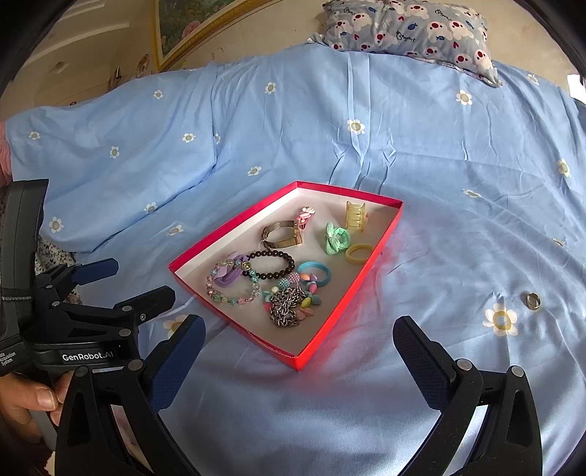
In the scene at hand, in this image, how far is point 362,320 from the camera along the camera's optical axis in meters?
0.192

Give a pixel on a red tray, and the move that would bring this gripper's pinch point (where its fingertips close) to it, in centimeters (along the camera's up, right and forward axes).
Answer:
(351, 293), offset (-0.3, 4.9, 7.4)

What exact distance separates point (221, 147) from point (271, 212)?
0.547 m

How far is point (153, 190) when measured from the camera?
0.598 m

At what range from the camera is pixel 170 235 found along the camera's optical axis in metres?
0.447

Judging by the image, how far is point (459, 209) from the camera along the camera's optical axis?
0.301 m

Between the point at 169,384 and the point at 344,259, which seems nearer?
the point at 169,384

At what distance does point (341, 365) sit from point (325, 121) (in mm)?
583

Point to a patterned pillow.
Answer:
(410,29)

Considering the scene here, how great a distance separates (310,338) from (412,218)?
0.256m

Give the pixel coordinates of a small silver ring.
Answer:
(533, 300)

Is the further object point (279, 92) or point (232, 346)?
point (279, 92)

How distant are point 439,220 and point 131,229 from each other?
736 millimetres

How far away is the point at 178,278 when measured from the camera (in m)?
0.243

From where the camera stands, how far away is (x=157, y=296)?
0.446 ft

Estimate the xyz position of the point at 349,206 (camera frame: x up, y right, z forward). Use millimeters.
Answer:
(63, 73, 309)

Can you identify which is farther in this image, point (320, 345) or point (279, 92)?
point (279, 92)

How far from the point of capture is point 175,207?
1.907ft

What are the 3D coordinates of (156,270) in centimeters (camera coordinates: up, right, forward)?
(-3.5, -25.1, 34.4)

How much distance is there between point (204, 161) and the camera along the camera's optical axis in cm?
74.2
